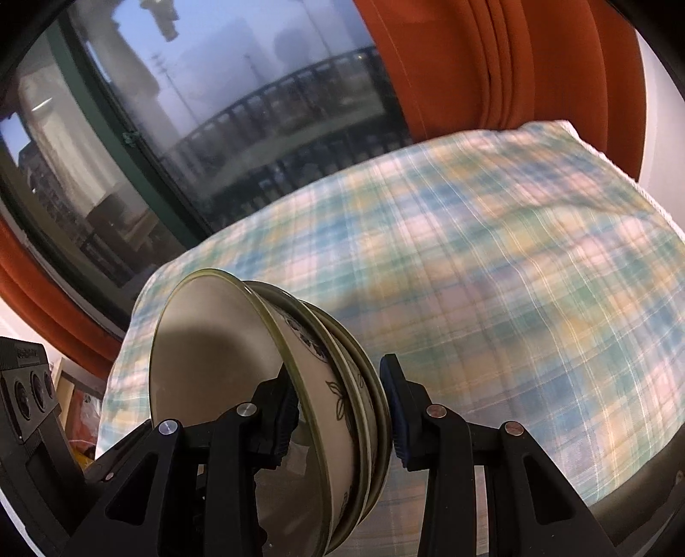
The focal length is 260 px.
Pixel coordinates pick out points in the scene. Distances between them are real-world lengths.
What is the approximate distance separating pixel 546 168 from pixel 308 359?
0.484 metres

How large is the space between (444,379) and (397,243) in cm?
18.5

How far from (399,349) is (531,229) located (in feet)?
0.718

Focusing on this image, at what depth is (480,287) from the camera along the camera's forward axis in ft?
0.801

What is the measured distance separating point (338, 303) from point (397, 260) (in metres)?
0.088

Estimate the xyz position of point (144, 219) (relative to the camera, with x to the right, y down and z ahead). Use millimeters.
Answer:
(-733, -278, 763)

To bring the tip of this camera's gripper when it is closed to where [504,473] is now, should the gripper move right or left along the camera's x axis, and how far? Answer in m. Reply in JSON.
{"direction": "right", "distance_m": 0.044}

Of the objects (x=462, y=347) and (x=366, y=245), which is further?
(x=366, y=245)

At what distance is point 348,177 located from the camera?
1.555 feet

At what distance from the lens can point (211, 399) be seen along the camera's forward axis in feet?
0.432

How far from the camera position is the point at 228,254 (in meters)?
0.486

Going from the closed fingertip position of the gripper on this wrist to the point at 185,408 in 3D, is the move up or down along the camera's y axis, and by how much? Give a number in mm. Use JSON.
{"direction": "down", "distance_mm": 29}

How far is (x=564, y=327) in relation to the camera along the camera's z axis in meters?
0.180

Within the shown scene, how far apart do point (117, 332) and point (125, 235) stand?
0.576 m

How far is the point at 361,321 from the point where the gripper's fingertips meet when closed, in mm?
150

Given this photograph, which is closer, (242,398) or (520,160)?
(242,398)

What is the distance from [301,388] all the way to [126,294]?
60.33 inches

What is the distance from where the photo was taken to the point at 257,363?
0.429 ft

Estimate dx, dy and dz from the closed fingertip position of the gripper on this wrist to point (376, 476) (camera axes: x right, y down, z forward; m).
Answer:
(0.012, 0.031, -0.048)

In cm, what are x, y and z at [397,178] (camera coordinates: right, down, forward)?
(10.0, -20.2, 42.8)

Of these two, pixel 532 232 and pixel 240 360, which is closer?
pixel 240 360

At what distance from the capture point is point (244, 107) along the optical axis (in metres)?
0.512

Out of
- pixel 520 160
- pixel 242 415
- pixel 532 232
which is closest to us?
pixel 242 415

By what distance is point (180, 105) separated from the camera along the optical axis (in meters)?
0.463

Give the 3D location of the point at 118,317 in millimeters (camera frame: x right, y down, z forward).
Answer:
(-1184, 127, 1036)

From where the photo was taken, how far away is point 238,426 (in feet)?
0.223

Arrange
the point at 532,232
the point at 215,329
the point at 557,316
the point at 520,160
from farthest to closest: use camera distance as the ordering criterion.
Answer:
the point at 520,160, the point at 532,232, the point at 557,316, the point at 215,329
